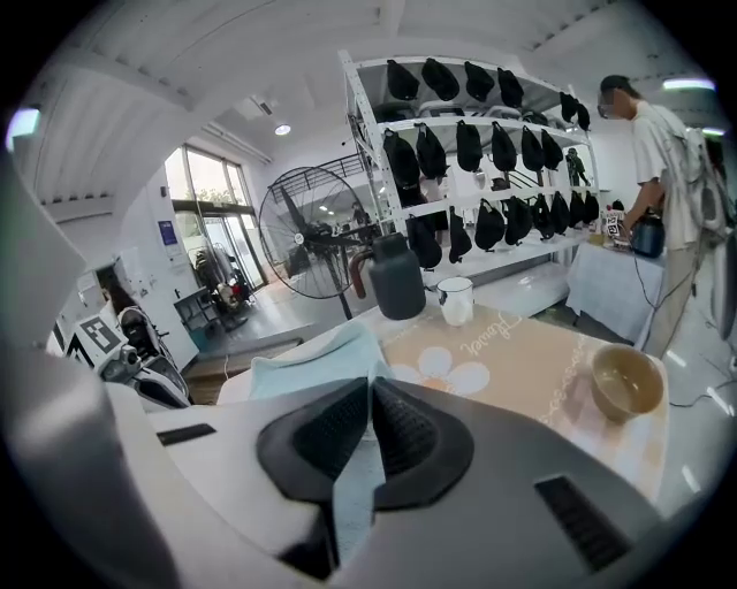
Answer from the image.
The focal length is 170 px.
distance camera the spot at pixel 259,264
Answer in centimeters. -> 466.8 centimeters
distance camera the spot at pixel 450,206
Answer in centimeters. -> 76.0 centimeters
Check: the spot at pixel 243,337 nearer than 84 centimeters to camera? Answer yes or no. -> No
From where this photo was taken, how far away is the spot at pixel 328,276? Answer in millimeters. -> 1084 millimeters
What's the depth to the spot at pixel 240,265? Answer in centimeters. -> 390.7 centimeters
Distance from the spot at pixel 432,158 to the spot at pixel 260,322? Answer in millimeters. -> 2665 millimeters
